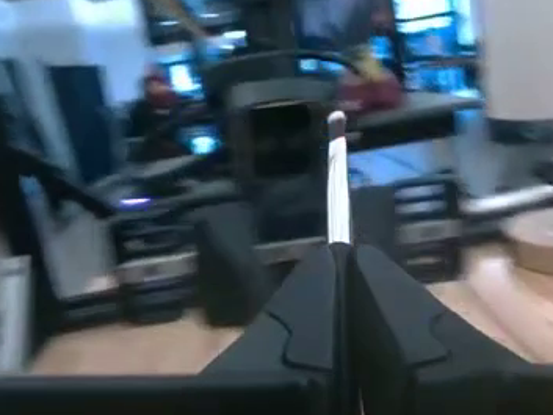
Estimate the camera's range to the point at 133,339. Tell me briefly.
About 22.8 inches.
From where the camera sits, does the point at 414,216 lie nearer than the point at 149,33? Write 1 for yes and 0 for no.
1
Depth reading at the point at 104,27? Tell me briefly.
Roughly 175.5 inches from the viewpoint.
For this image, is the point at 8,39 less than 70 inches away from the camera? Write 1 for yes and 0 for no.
0
